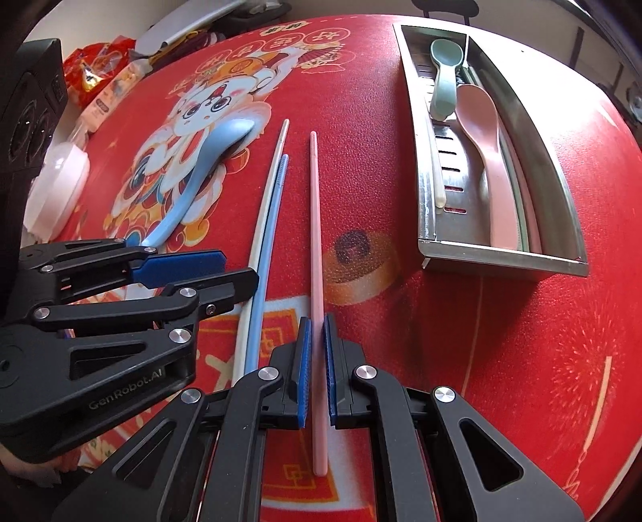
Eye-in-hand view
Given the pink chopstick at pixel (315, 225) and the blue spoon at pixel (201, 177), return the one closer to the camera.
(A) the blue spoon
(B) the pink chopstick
B
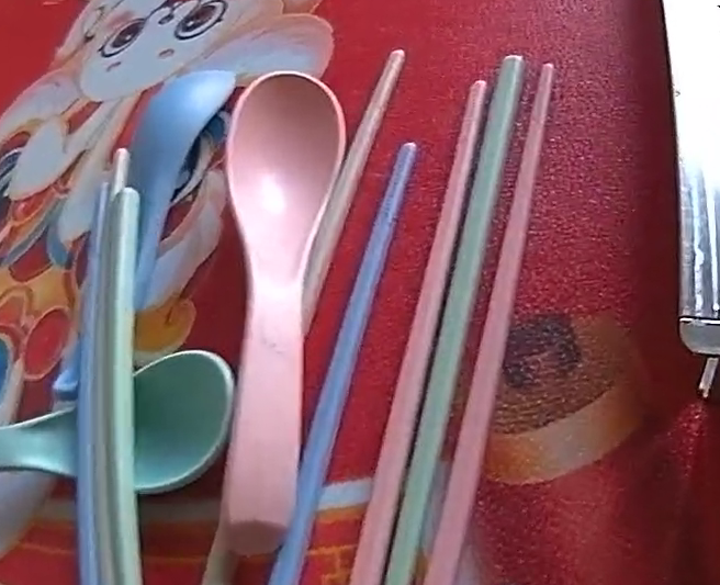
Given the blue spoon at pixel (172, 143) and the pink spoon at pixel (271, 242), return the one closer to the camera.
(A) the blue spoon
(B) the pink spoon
B
